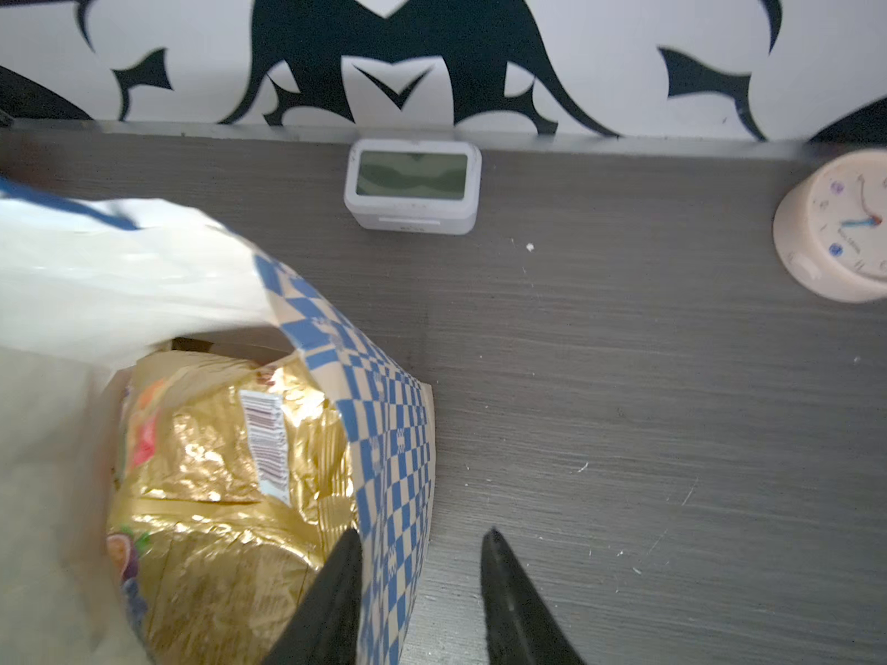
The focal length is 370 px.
Q1. aligned with the white digital clock seen at (411, 188) within 2cm?
A1. no

Q2. i need the depth for the large gold packet
(Unit: centimetres) Leave out the unit.
A2. 19.4

Q3. Left of the end effector or right of it, where's the large gold packet?
A3. left

Q4. how far do I still have to push forward to be even with the white digital clock seen at (411, 188)
(Unit: centimetres) Leave out the unit.
A4. 32.8

